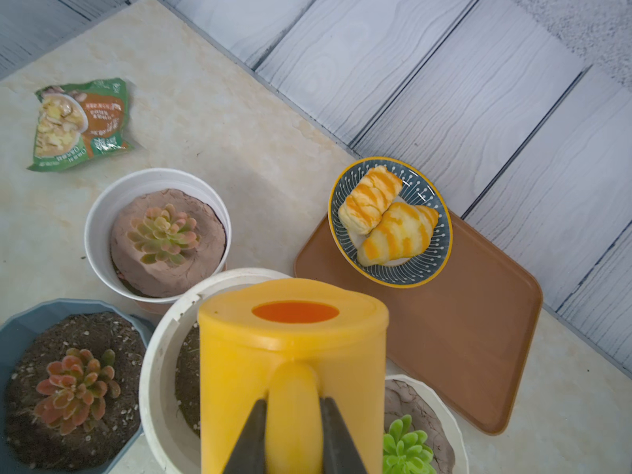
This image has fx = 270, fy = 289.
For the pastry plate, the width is 0.186m.
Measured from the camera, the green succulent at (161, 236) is 0.286m away.
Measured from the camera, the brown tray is 0.393m away.
